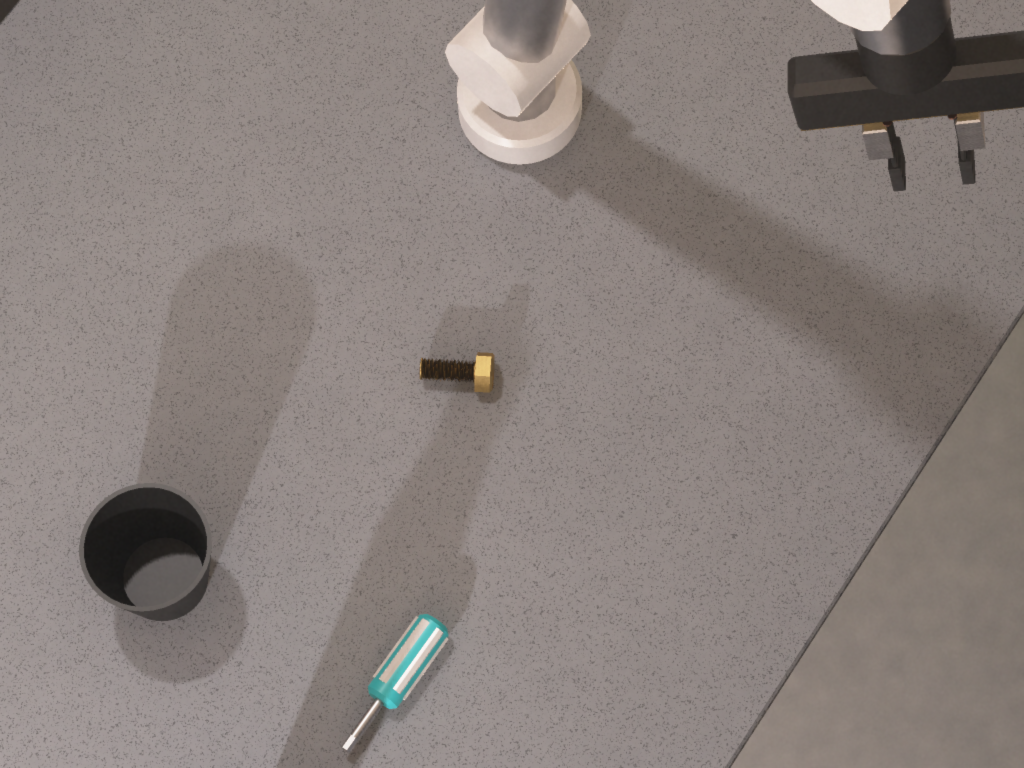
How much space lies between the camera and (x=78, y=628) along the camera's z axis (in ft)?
5.200

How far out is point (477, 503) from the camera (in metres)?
1.609

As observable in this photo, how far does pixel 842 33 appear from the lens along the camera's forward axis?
172.3 centimetres

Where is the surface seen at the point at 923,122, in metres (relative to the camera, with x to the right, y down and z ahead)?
(0.293, -0.186, 1.698)

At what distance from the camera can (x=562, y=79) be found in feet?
5.498

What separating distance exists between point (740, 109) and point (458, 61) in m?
0.223

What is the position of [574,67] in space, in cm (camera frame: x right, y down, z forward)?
(4.4, -22.3, 168.2)

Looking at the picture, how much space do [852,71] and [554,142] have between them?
1.508ft

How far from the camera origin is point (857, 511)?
5.258 ft

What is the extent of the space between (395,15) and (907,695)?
1.043 metres

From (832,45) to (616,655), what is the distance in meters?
0.476

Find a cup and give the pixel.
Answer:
(148, 551)

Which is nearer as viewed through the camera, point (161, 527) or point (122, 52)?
point (161, 527)

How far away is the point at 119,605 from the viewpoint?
1.510 metres

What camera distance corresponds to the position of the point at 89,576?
1.517m

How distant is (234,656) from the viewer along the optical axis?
62.08 inches

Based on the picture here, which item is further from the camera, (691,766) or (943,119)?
(943,119)

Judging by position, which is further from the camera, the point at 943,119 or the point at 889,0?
the point at 943,119
